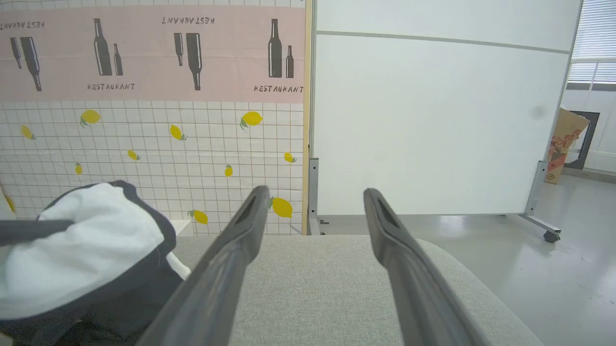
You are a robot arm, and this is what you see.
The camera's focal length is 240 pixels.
Q: depth from camera for the surface at [290, 200]
(Unit: m)
A: 0.944
Q: Tell me the distance between the camera and the surface at [364, 241]. (Unit: m)
A: 0.468
Q: Distance of the surface at [482, 100] from the lens, in m?
A: 1.040
Q: distance from camera to the surface at [227, 272], in m?
A: 0.066
Q: Compute the depth of the surface at [349, 297] in camera coordinates. (Unit: m)
A: 0.317
Q: I want to know how far the surface at [170, 211] is from the camera. (Unit: m)
A: 0.942
